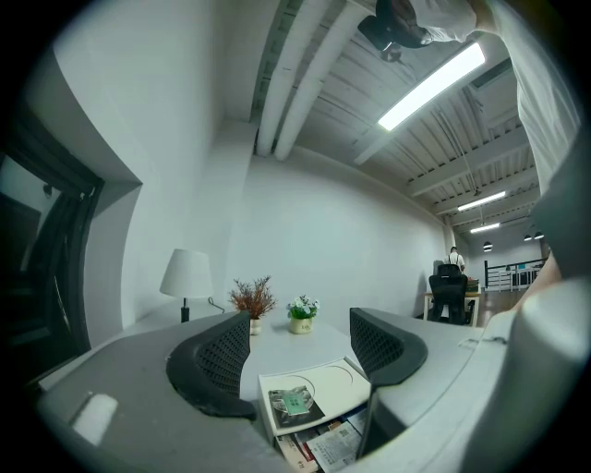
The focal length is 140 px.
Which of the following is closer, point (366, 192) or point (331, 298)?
point (331, 298)

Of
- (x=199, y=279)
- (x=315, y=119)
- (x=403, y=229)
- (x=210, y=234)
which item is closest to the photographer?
(x=199, y=279)

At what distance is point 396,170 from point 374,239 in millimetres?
1500

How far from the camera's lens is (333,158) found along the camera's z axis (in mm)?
1701

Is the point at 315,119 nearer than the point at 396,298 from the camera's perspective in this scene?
Yes

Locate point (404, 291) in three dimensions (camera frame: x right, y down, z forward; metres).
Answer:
(1.899, 0.965, 2.012)

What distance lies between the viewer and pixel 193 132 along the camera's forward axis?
679mm

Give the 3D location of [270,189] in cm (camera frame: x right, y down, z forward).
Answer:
(-29.6, -51.1, 144.7)

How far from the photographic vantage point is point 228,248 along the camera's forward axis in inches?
39.91

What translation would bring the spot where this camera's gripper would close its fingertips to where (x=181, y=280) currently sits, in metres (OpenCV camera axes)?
(-0.404, 0.095, 0.274)

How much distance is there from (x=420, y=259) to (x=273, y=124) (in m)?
3.39

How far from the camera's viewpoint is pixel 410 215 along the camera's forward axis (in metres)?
2.35

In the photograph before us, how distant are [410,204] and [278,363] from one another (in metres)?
3.37

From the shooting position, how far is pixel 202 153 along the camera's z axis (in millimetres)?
931

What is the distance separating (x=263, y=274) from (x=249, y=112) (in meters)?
1.69

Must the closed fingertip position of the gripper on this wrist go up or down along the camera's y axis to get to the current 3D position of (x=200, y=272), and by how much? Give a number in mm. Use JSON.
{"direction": "down", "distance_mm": 75}

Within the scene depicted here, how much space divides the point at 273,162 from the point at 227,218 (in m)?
0.91

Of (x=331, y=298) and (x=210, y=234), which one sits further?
(x=331, y=298)

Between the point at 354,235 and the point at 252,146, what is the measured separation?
1578 mm

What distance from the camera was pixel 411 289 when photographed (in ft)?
6.86

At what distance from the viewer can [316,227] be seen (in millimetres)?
1568

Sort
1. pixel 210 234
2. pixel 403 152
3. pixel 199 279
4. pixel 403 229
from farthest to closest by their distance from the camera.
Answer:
1. pixel 403 229
2. pixel 403 152
3. pixel 210 234
4. pixel 199 279

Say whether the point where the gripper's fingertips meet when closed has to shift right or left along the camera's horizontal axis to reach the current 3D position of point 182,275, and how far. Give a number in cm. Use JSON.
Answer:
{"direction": "left", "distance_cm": 40.4}

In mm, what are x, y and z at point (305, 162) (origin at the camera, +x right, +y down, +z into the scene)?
(99, -960, 1654)

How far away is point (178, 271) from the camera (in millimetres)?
390

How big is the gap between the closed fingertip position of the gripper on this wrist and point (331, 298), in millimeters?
1603

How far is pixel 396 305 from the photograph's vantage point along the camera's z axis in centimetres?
189.9
